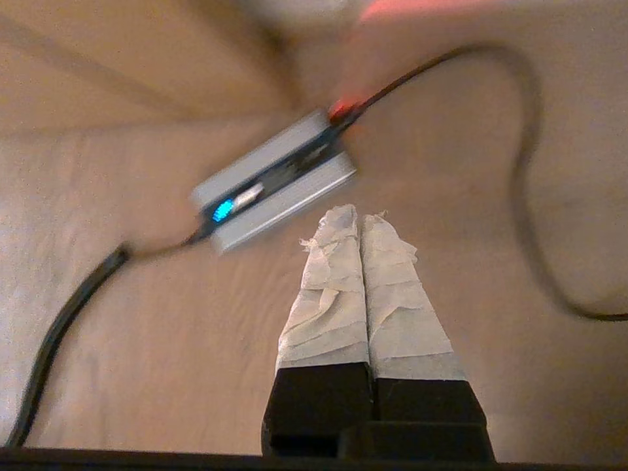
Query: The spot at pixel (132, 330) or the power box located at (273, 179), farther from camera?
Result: The spot at pixel (132, 330).
